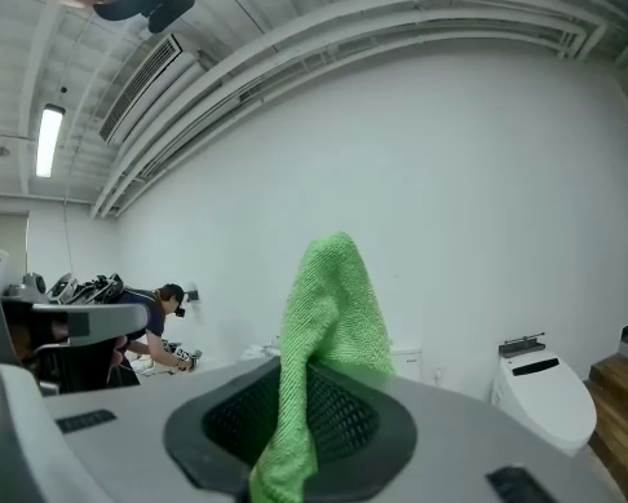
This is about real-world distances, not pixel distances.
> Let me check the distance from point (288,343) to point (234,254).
approx 155.6 centimeters
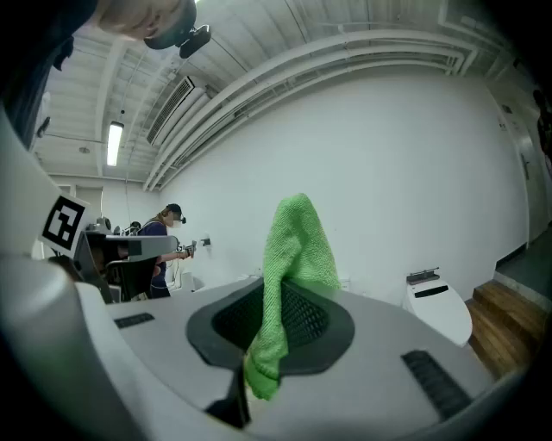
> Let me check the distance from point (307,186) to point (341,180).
approx 31.2 centimeters
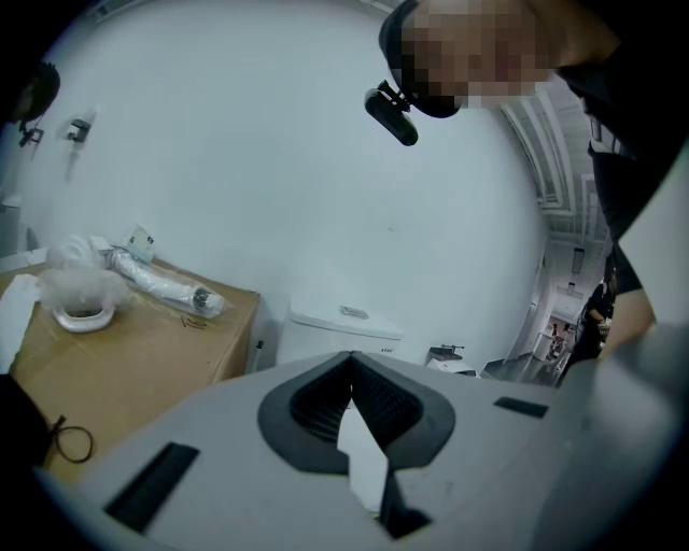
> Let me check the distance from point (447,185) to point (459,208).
approx 14.4 centimeters
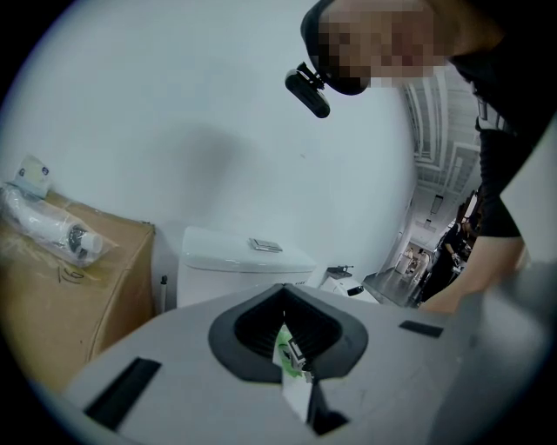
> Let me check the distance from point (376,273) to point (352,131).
approx 255.2 centimeters
